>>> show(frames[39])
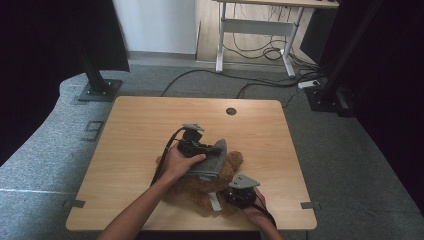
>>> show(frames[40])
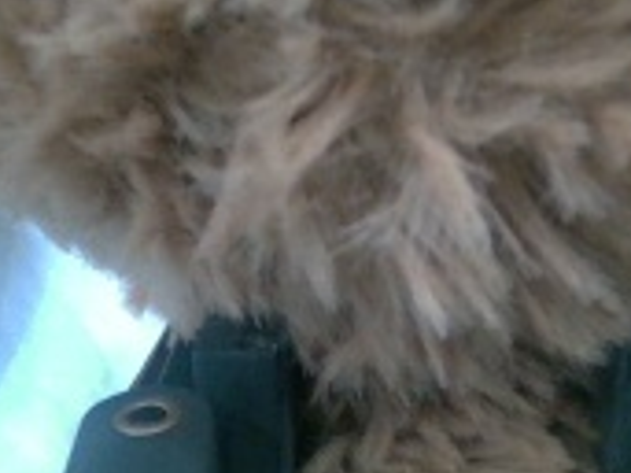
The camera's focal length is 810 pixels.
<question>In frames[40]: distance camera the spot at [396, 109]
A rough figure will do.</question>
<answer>6 cm</answer>
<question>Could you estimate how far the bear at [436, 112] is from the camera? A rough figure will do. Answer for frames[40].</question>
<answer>6 cm</answer>
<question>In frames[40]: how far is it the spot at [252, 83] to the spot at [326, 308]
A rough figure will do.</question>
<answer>2 cm</answer>
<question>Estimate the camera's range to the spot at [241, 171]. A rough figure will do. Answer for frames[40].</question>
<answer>7 cm</answer>
